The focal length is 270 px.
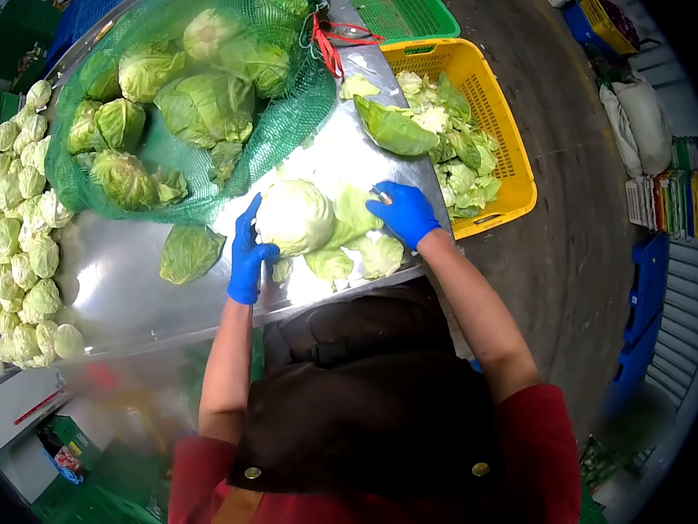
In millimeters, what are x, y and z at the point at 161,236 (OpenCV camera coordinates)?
(-396, -54, 472)

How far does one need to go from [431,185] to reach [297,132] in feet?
0.868

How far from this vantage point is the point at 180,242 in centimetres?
43.6

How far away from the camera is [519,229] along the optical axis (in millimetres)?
1276

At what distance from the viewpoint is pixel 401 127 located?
0.366 metres

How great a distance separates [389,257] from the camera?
49.0 centimetres

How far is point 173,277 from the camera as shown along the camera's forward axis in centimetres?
44.9

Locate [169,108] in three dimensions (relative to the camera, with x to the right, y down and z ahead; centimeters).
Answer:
(-28.9, -25.8, 31.8)

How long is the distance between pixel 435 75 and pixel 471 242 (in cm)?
81.5

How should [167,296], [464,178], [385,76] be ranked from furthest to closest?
[464,178] → [167,296] → [385,76]

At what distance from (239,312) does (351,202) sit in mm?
257

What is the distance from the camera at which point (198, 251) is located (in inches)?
17.78

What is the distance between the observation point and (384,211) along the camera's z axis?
0.409 metres

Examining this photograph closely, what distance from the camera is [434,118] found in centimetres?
42.8

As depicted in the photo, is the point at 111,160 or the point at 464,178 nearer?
the point at 111,160

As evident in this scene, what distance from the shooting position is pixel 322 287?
1.674 ft

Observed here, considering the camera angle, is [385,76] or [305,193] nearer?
[305,193]

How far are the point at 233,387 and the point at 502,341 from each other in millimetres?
378

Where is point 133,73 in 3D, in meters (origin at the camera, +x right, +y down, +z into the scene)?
(-0.401, -0.370, 0.292)

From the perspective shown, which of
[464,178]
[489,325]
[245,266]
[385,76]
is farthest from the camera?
[464,178]

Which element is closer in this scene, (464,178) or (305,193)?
(305,193)

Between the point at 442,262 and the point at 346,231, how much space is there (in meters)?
0.173

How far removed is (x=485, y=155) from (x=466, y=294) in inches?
27.11
